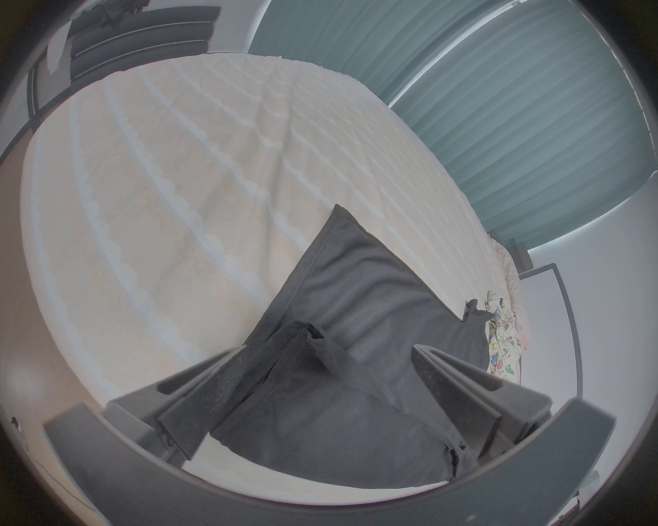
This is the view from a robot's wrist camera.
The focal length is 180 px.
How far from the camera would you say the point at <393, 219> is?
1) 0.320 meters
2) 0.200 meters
1
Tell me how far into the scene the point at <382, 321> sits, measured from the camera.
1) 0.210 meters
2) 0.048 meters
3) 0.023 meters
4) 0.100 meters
1
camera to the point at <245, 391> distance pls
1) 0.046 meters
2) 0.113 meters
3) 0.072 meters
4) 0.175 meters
2
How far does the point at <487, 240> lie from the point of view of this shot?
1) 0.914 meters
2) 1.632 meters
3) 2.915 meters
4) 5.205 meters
1
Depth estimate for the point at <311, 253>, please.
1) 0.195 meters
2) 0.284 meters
1
